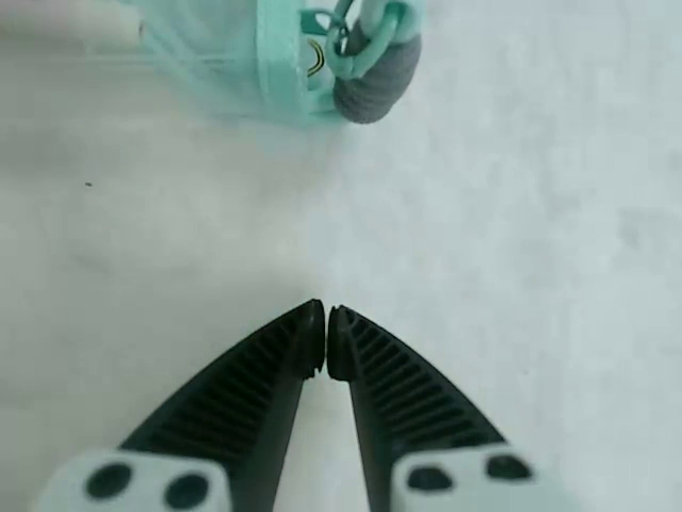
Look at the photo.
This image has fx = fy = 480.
What distance is the surface at (659, 473) from the camera at? No need to be exact. Say it as you would aloud. Answer: sixteen centimetres
How far does the surface at (614, 370) lie from the point of view of this shot? No need to be exact. Say it as you would aloud. Answer: sixteen centimetres
What's the depth to the surface at (124, 174)? No need to be exact. Say it as you would aloud. Answer: fifteen centimetres
I'd like the distance from the camera to the surface at (206, 148). No need to be exact. Say it as you would aloud. Answer: sixteen centimetres
Based on this photo, what's the distance between the surface at (659, 473) and the surface at (541, 16)? No need to be exact. Say it as you would aloud. Answer: sixteen centimetres
Tell me the distance between the surface at (124, 174) and the surface at (614, 370). No need to be exact. Say it as you would aloud. Answer: eighteen centimetres
